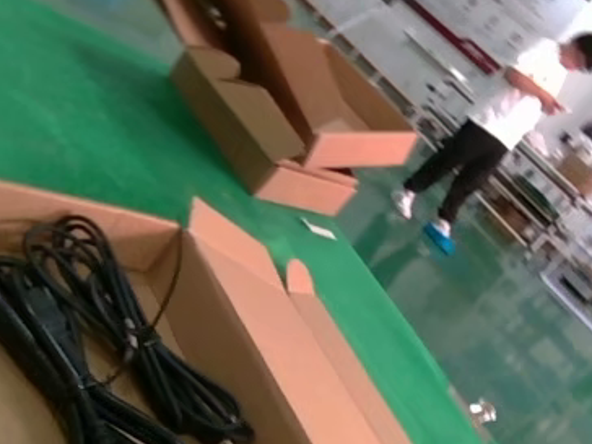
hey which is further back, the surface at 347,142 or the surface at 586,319 For the surface at 347,142 versus the surface at 586,319, the deeper object is the surface at 586,319.
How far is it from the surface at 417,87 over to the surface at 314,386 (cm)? Going straight from the surface at 417,87 to the surface at 314,386 covers 522 cm.
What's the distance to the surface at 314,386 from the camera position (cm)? The estimated depth of the surface at 314,386 from the camera is 50 cm.
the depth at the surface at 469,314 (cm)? From the lens, the surface at 469,314 is about 297 cm away.
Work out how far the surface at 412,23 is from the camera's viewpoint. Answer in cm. The distance between the lens and the surface at 412,23 is 555 cm.
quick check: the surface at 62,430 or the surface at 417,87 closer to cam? In the comparison between the surface at 62,430 and the surface at 417,87, the closer to the camera is the surface at 62,430.
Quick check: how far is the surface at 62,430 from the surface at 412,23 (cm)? Taking depth into account, the surface at 62,430 and the surface at 412,23 are 563 cm apart.
